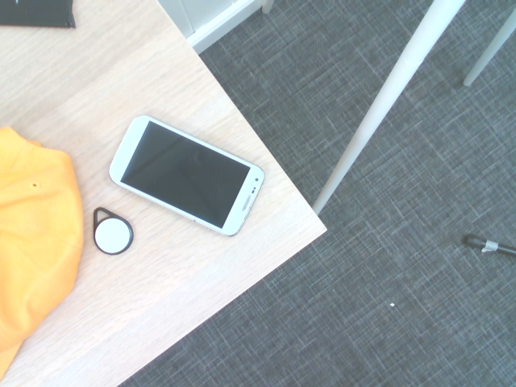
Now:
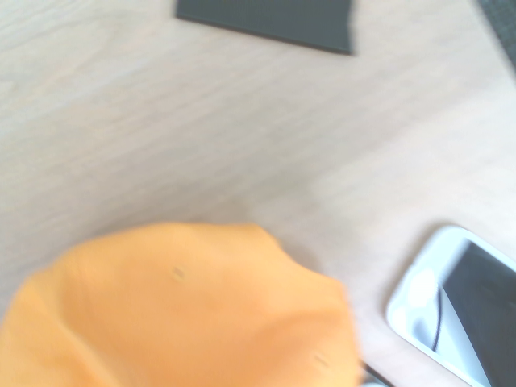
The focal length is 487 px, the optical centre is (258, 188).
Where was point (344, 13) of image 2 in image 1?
[65, 4]
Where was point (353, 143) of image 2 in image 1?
[82, 79]
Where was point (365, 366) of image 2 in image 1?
[106, 212]
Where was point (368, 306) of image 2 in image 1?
[103, 175]
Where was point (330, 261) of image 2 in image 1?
[76, 151]
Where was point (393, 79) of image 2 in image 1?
[100, 38]
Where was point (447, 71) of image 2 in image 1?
[131, 29]
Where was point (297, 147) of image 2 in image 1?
[48, 86]
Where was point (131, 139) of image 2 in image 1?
out of view
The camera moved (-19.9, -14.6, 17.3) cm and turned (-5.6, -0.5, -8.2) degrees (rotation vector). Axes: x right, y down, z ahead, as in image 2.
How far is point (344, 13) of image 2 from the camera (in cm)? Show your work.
In image 1: (65, 4)
Lens distortion: small
Corrected for the turn = (65, 4) rotated by (5.6, 0.5, 8.2) degrees = (94, -79)
Shift in x = 94 - 344 = -250 px
Pixels from centre = 94 - 258 = -164 px
Depth = (focal length · move right - pixels from centre · move ahead) / shift = (487 · (-19.9) - (-164) · 17.3) / (-250) = (-9691.3 - (-2837.2)) / (-250) = -6854.1 / (-250) = 27.4 cm
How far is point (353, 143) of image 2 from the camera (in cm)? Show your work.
In image 1: (82, 79)
Lens distortion: small
Corrected for the turn = (82, 79) rotated by (5.6, 0.5, 8.2) degrees = (103, 4)
Shift in x = 103 - 353 = -250 px
Pixels from centre = 103 - 258 = -155 px
Depth = (focal length · move right - pixels from centre · move ahead) / shift = (487 · (-19.9) - (-155) · 17.3) / (-250) = (-9691.3 - (-2681.5)) / (-250) = -7009.8 / (-250) = 28.0 cm
